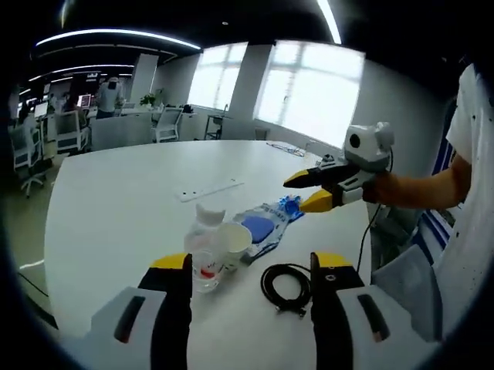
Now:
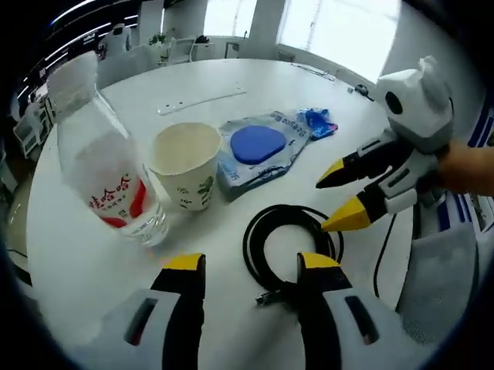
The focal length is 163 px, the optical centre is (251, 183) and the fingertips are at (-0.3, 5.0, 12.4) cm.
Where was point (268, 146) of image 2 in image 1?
[264, 230]
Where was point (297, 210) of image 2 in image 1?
[288, 266]
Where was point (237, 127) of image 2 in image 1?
[242, 218]
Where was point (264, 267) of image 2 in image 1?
[275, 294]
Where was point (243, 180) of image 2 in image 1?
[255, 253]
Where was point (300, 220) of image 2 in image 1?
[291, 272]
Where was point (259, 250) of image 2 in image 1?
[270, 284]
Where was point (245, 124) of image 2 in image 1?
[247, 215]
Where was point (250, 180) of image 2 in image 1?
[258, 253]
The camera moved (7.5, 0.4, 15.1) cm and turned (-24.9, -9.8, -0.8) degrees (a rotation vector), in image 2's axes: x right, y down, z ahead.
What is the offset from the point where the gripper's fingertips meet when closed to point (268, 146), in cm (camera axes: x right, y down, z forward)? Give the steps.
Same point in image 1: (264, 230)
Lens distortion: small
Without the rotation = (264, 230) rotated by (24.9, 9.8, 0.8) degrees = (292, 158)
Disparity in x = 292 - 268 = 24 px
Pixels from centre = 292 - 251 = 41 px
Depth = (focal length * move right - pixels from centre * move ahead) / disparity = (163 * 7.5 - 41 * 15.1) / 24 = (1222.5 - 619.1) / 24 = 603.4 / 24 = 25.1 cm
Right of the camera = (x - centre x) * depth / focal length = (268 - 251) * 25.1 / 163 = 2.6 cm
Down from the camera = (y - centre y) * depth / focal length = (146 - 183) * 25.1 / 163 = -5.7 cm
Offset = (right, down, depth) - fingertips = (2.6, -5.7, 25.1) - (-0.3, 5.0, 12.4) = (2.9, -10.7, 12.7) cm
Between the fingers? no
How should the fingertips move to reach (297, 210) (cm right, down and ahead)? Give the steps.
Same point in image 1: (288, 266)
Lens distortion: too large to triangulate
Estimated depth: about 19.4 cm
Right of the camera: about 5.7 cm
Down from the camera: about 3.3 cm
Offset = (right, down, depth) - fingertips = (5.7, 3.3, 19.4) - (-0.3, 5.0, 12.4) = (6.0, -1.7, 7.0) cm
Between the fingers? no
